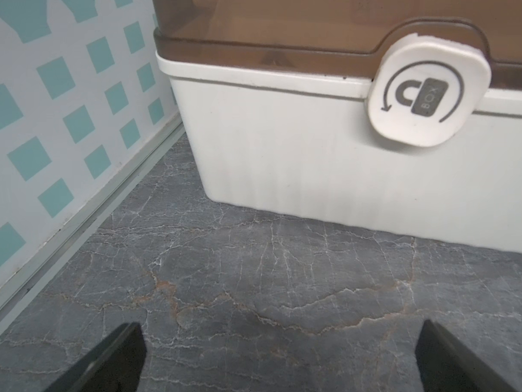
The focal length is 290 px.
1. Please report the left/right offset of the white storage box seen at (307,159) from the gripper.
Right: 20 mm
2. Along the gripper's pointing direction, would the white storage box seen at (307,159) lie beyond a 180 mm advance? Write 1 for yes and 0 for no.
0
